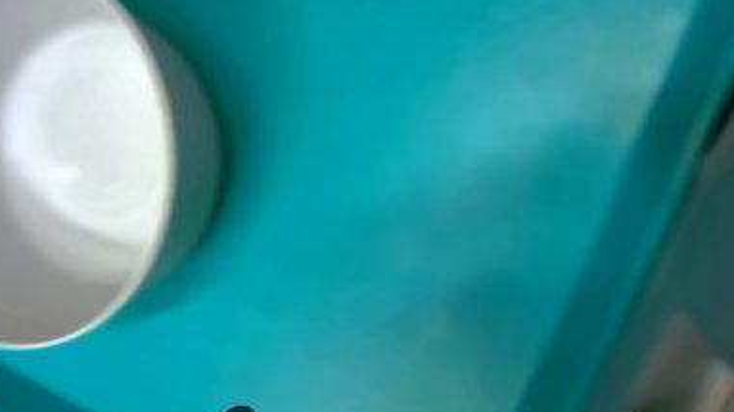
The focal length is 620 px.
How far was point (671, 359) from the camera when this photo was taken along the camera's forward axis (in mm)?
138

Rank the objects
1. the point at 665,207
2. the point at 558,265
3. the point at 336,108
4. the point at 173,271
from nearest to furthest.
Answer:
1. the point at 665,207
2. the point at 558,265
3. the point at 336,108
4. the point at 173,271

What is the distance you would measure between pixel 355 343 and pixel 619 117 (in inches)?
4.60

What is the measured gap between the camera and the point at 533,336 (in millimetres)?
199

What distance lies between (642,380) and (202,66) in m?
0.18

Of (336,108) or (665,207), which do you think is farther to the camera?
(336,108)

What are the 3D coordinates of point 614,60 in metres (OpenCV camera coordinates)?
(0.076, -0.045, 0.184)

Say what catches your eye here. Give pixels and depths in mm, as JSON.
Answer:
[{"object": "white round bowl", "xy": [16, 142], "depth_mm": 252}, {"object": "teal plastic tray", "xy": [466, 219], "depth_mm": 203}]

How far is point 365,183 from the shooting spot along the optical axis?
0.702 ft

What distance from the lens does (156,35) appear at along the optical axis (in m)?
0.22

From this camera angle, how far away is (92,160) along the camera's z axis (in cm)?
24.6

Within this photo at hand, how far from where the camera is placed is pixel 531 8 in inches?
7.54

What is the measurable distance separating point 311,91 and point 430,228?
0.206 feet

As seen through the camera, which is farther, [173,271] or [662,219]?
[173,271]

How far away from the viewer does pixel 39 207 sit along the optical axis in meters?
0.25

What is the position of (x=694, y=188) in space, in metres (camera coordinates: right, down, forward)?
(0.093, -0.005, 0.166)

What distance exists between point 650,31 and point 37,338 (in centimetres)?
21.5

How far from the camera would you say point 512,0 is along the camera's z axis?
0.634 feet
